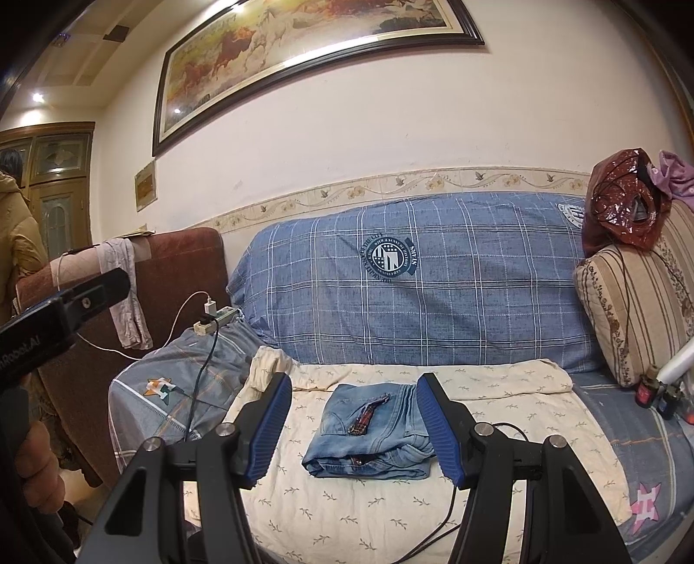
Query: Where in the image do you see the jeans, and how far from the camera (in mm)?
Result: (369, 438), 377mm
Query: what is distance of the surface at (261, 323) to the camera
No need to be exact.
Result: approximately 804mm
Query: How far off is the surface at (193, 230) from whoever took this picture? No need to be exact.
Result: approximately 1042mm
